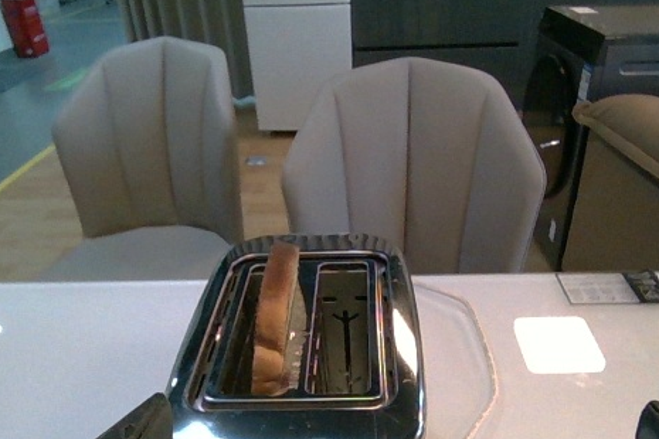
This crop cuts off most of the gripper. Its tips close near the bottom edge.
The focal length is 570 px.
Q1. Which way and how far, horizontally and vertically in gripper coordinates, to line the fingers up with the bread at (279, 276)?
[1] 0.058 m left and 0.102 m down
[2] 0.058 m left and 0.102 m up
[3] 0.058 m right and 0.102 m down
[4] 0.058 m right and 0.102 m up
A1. [1]

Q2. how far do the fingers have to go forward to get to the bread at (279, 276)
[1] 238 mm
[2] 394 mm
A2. [1]

